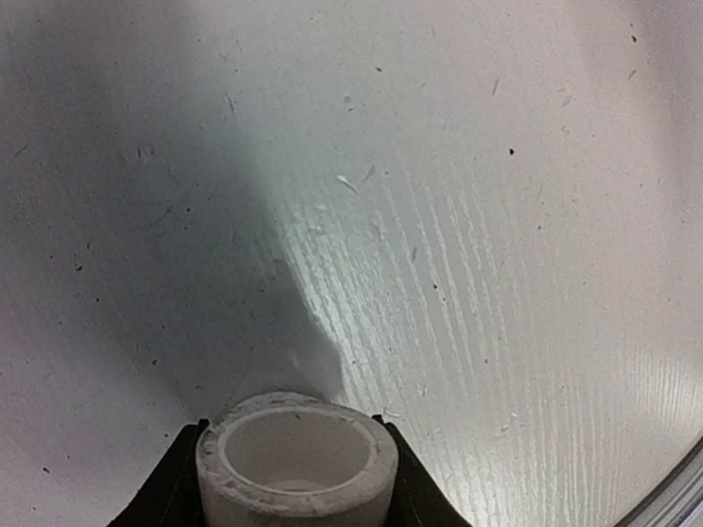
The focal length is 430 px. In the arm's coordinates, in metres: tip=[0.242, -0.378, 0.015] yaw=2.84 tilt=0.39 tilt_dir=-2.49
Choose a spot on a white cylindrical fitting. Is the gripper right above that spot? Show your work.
White cylindrical fitting: at (292, 463)
Spot straight below the gripper: (295, 440)
Offset right in the image ≈ -0.003 m
Offset up in the image ≈ 0.000 m
Image right, in the arm's axes = (cos(yaw), sin(yaw)) = (cos(2.84), sin(2.84)) = (-0.955, 0.297)
Image up, in the arm's axes = (-sin(yaw), cos(yaw)) = (-0.297, -0.955)
Move = offset right × image right + offset up × image up = -0.003 × (-0.955, 0.297) + 0.000 × (-0.297, -0.955) = (0.003, -0.001) m
Goal = tip + move = (0.242, -0.378) + (0.003, -0.001) = (0.245, -0.379) m
Length of the move = √(0.003² + (-0.001)²) = 0.003 m
Lined up (within 0.02 m)? 0.003 < 0.02, so yes
